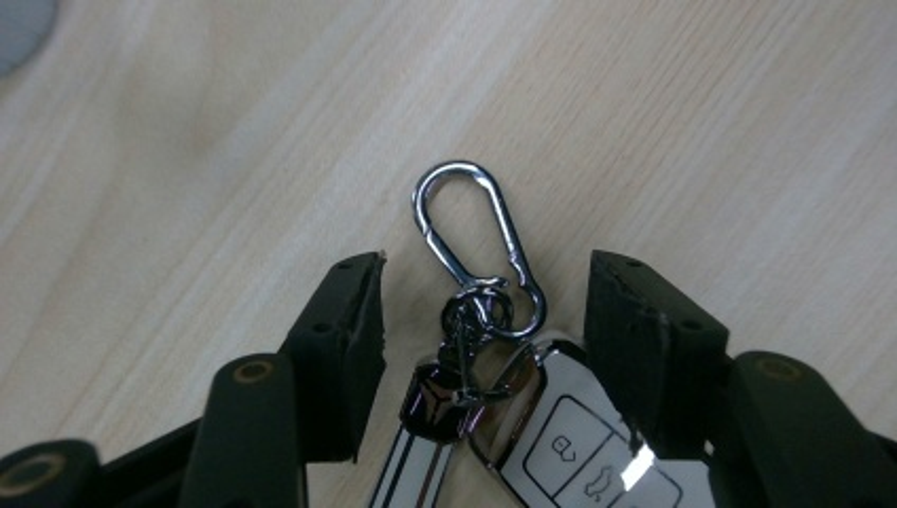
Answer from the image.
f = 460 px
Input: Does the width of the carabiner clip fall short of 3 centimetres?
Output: yep
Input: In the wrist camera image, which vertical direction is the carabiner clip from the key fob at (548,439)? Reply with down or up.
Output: up
